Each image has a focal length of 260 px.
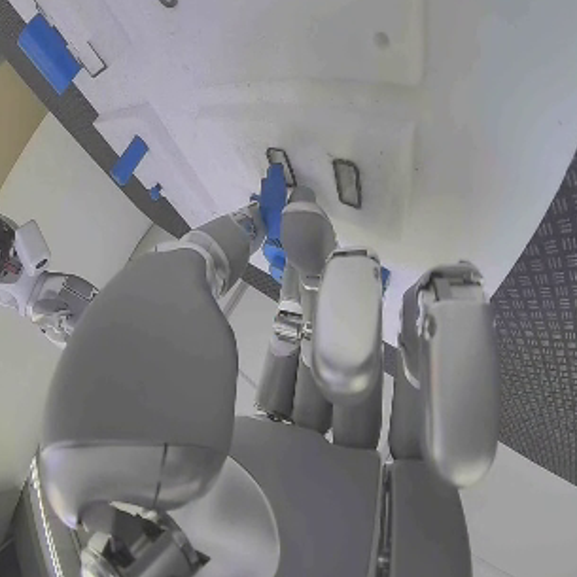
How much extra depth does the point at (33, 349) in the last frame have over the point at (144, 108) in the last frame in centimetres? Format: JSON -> {"answer_cm": 66.1}
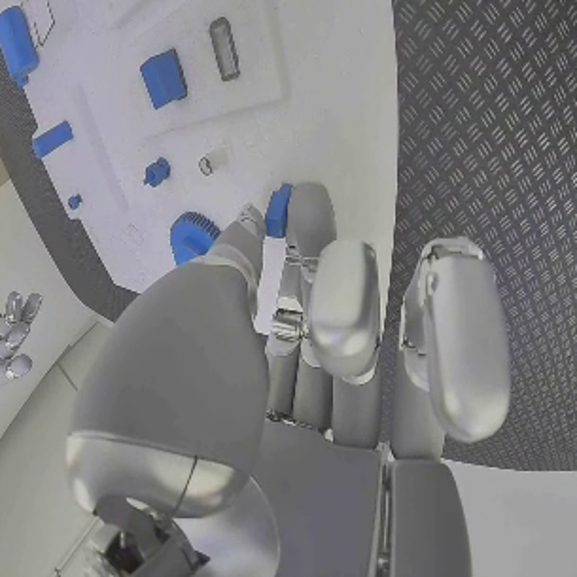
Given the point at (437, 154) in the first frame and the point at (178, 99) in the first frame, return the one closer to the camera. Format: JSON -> {"answer": "point at (437, 154) in the first frame"}
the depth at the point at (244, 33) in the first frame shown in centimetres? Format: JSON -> {"answer_cm": 7.2}
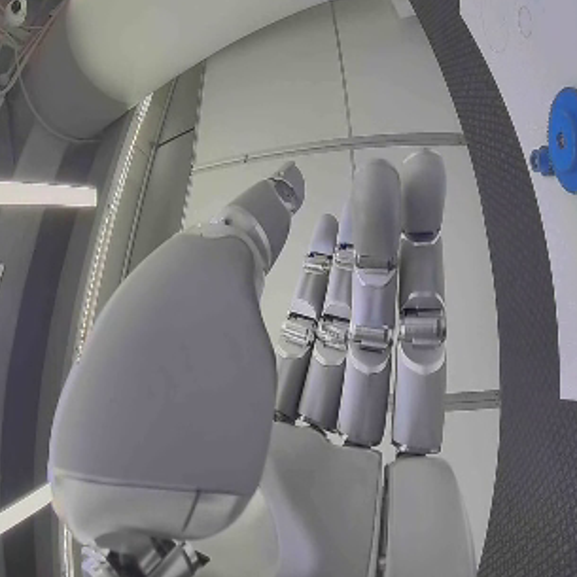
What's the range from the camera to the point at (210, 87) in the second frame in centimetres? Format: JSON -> {"answer_cm": 11.2}
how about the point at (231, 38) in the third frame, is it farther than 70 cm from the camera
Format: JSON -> {"answer": true}
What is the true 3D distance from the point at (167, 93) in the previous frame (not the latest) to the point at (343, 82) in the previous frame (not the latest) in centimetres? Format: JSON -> {"answer_cm": 8.7}
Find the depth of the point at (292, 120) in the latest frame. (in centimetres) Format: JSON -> {"answer_cm": 115.7}
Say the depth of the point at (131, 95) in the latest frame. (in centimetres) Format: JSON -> {"answer_cm": 123.0}
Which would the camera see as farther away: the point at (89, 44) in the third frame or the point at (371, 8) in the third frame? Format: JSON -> {"answer": "point at (371, 8) in the third frame"}
